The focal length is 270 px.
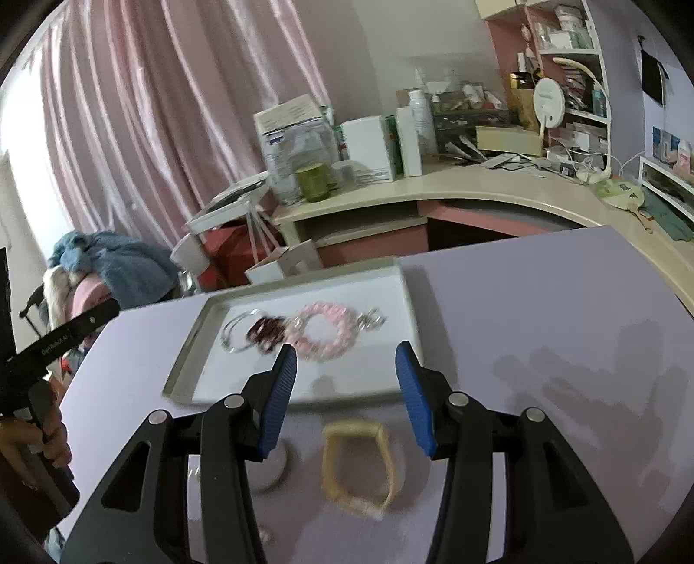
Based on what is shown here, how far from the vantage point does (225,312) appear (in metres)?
0.385

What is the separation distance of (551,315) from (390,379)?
191 millimetres

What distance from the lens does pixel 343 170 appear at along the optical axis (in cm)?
68.8

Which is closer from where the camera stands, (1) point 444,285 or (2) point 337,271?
(1) point 444,285

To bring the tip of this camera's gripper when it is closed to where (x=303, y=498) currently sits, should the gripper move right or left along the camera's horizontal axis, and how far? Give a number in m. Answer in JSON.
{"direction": "left", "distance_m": 0.035}

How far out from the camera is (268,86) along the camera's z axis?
76.1 cm

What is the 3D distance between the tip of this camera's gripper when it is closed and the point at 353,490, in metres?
0.128

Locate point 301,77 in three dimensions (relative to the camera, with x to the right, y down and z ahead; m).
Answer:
(-0.161, -0.740, 0.749)

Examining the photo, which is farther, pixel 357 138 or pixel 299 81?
pixel 299 81

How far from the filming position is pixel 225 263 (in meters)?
0.735

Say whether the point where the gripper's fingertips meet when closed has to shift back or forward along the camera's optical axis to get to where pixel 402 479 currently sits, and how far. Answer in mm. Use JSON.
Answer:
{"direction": "forward", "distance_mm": 30}

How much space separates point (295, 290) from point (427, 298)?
0.589 feet

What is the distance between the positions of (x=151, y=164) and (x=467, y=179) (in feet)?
3.840

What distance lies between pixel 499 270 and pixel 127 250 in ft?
4.354

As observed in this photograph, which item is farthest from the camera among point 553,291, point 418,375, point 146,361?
point 146,361

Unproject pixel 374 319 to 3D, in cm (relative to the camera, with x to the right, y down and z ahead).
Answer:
(3.2, 4.2, 29.9)

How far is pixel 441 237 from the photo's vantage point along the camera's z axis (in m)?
0.763

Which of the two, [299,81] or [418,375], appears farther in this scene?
[299,81]

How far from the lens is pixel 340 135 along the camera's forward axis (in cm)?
67.4

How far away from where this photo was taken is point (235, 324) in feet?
1.176

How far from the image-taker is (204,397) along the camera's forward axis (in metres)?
0.264

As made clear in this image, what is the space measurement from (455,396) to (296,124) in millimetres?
814

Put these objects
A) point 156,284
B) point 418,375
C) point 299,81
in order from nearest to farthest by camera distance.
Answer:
1. point 418,375
2. point 299,81
3. point 156,284

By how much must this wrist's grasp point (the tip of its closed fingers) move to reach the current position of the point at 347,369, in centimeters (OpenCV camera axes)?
(0.0, 5.1, 12.7)

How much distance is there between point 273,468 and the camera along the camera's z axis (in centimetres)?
18.6

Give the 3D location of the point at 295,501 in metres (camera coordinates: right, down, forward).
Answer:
(-0.041, 0.177, 0.159)

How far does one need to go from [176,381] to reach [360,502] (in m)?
0.262
